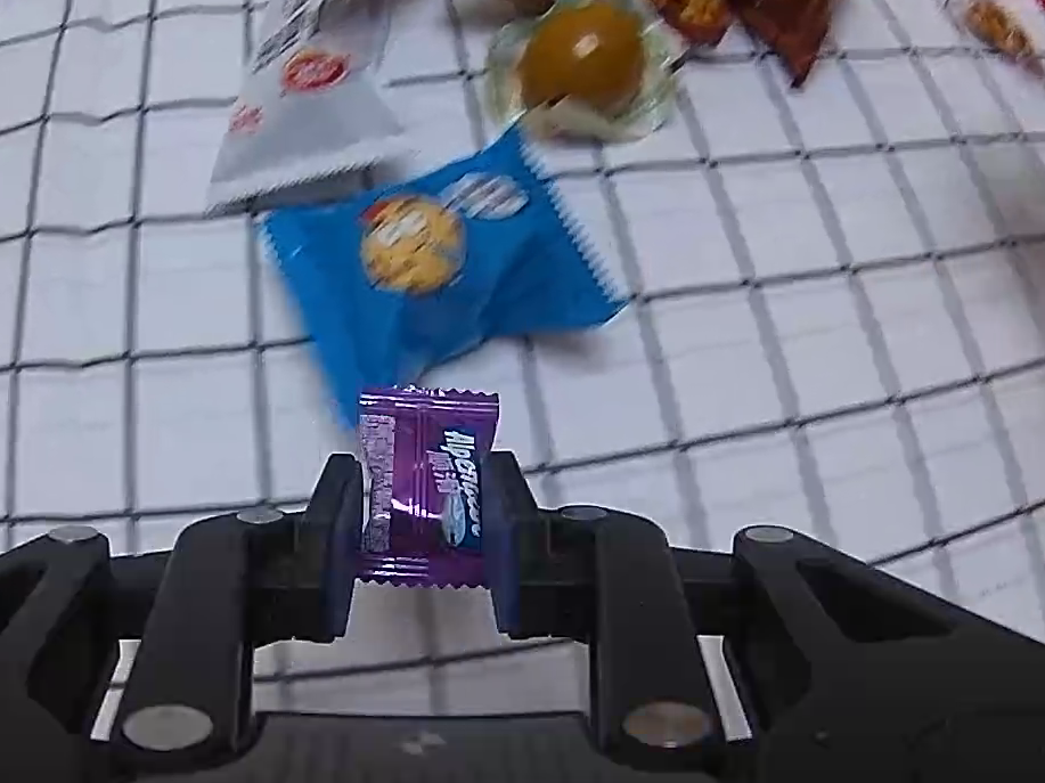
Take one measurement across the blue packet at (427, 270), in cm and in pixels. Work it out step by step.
Actual size ≈ 7.6 cm
Endpoints: (304, 322), (565, 214)
Size in pixels = √((565 - 304)² + (322 - 214)²) = 282 px
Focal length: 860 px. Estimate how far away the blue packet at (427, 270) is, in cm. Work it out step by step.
Depth = focal length · actual size / size in pixels = 860 · 7.6 / 282 = 23.2 cm
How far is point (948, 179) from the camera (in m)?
0.281
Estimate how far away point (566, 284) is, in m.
0.225
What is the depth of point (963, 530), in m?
0.217
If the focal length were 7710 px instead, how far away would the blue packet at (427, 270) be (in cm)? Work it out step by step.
Depth = focal length · actual size / size in pixels = 7710 · 7.6 / 282 = 207.8 cm
